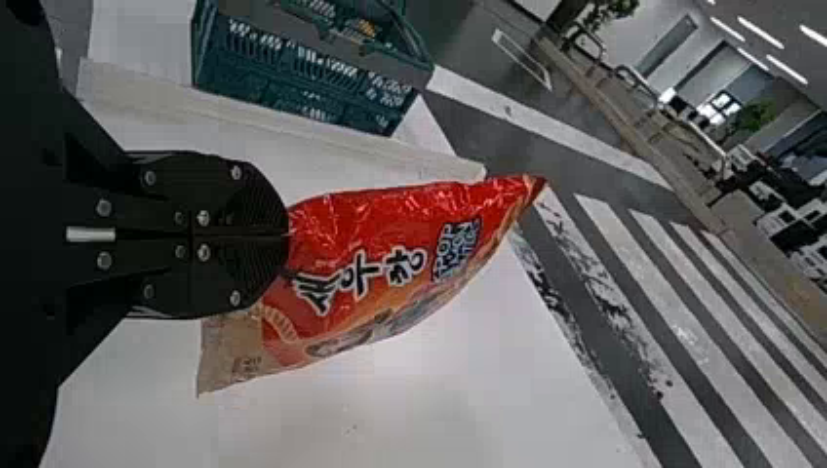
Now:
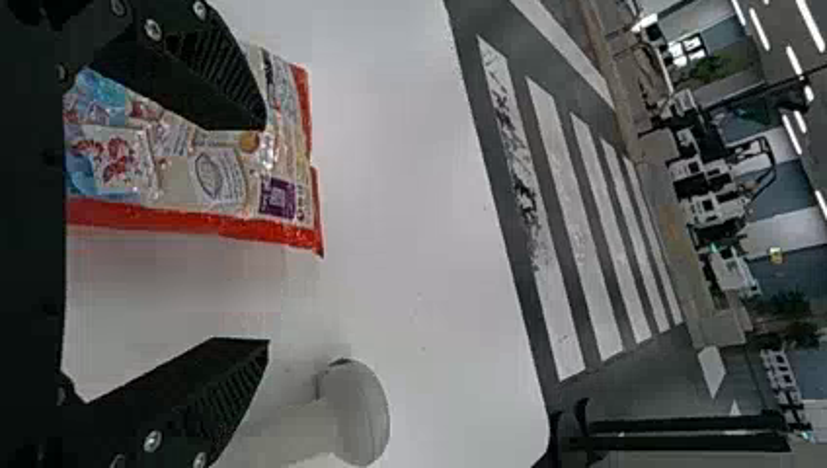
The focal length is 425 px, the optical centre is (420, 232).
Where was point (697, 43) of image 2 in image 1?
[726, 99]
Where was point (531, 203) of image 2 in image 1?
[626, 321]
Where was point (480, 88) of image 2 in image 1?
[536, 224]
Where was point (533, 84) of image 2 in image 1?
[583, 198]
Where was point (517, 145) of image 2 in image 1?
[589, 264]
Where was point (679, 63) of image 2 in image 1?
[717, 121]
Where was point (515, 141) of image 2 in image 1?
[586, 260]
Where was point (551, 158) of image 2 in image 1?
[628, 264]
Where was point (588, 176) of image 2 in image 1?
[674, 267]
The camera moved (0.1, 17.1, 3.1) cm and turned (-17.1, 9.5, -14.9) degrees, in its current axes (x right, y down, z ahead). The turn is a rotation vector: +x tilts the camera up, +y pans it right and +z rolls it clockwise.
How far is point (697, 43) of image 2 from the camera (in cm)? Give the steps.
In image 1: (726, 99)
Lens distortion: small
Corrected for the turn = (726, 99) rotated by (17.1, -9.5, 14.9) degrees = (696, 47)
Shift in y = 47 - 43 = 4 px, too small to triangulate
Depth ≈ 1239.8 cm
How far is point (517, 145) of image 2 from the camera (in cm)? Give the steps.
In image 1: (589, 264)
Lens distortion: small
Corrected for the turn = (589, 264) rotated by (17.1, -9.5, 14.9) degrees = (516, 171)
Shift in y = 171 - 145 = 26 px
Pixels from centre = 171 - 232 = -61 px
Depth = (focal length × move down - pixels from centre × move ahead) / shift = (425 × 17.1 - (-61) × 3.1) / 26 = (7267.5 - (-189.1)) / 26 = 7456.6 / 26 = 286.8 cm
